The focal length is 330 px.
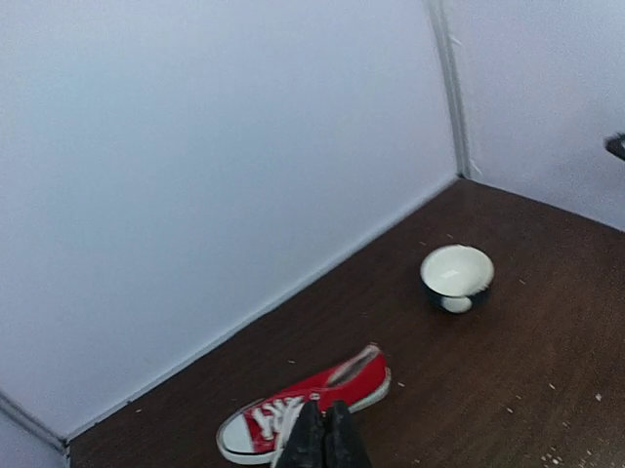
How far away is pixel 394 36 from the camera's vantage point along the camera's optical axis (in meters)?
0.571

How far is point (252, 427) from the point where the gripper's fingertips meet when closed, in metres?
0.344

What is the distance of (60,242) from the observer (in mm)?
392

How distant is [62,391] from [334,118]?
74.0 cm

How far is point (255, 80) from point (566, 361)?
0.618 metres

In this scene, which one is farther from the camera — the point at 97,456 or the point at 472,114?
the point at 472,114

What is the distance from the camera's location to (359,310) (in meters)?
0.544

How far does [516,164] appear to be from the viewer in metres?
0.692

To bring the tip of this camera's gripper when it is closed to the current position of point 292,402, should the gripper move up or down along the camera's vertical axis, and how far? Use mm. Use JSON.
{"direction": "down", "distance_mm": 147}

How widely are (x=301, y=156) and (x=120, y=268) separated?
0.361 meters

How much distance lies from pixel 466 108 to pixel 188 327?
79.8 cm

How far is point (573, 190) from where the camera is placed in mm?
584

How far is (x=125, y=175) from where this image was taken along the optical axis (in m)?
0.421

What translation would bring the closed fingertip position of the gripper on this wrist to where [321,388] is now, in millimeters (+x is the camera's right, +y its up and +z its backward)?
(0, -128, -292)

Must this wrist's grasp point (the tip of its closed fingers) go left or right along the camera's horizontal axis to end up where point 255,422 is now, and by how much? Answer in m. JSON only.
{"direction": "left", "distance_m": 0.086}

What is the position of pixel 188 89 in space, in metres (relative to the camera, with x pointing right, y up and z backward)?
(-0.196, 0.231, -0.426)

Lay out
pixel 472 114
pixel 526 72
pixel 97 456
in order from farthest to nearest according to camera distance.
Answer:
pixel 472 114
pixel 526 72
pixel 97 456

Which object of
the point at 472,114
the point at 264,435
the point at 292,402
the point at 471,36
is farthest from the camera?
the point at 472,114

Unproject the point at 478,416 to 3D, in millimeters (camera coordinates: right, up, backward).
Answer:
(192, -212, -334)

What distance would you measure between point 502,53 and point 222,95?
22.64 inches

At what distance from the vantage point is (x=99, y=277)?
44.4 centimetres

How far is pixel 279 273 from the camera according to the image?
62.7 cm

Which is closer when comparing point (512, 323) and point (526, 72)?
point (512, 323)

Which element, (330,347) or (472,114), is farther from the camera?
(472,114)

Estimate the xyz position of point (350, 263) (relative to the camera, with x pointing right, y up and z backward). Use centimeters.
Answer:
(5.8, -3.9, -65.2)

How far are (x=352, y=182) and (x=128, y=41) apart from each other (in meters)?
0.474

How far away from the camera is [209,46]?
416mm
